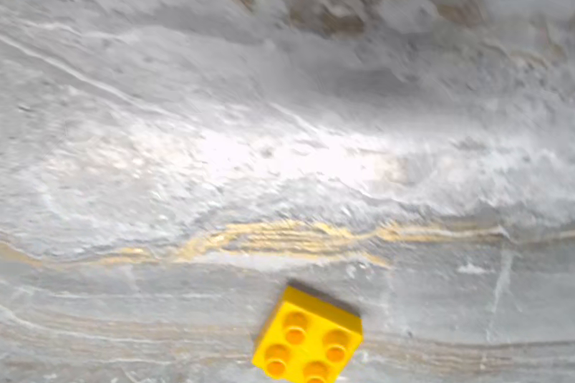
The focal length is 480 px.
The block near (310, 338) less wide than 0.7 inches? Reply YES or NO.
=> NO
